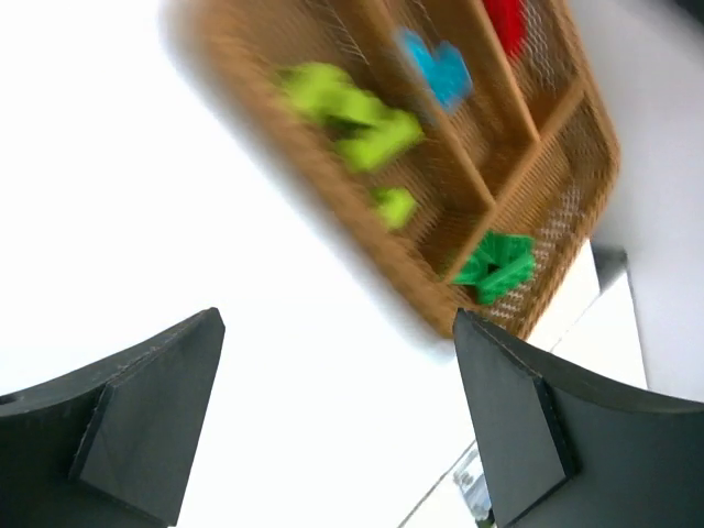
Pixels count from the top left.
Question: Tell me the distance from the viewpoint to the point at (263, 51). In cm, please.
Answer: 29.9 centimeters

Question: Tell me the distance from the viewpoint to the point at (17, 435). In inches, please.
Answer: 2.4 inches

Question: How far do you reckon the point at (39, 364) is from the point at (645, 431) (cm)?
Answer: 30.5 centimeters

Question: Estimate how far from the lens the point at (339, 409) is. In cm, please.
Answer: 38.0 centimeters

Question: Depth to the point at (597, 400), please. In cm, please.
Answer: 6.8 centimeters

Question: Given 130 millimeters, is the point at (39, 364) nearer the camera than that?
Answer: no

